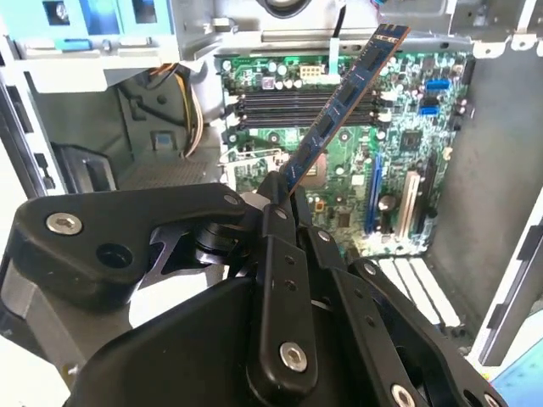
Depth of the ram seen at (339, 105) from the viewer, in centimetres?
It's roughly 14.4 cm from the lens.

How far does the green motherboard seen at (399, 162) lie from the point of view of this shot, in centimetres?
Somewhere near 37.2 cm.

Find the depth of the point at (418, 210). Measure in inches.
15.6 in, roughly.

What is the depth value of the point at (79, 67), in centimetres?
18.4 cm from the camera.

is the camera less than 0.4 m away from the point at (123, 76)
yes

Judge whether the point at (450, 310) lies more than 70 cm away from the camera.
no

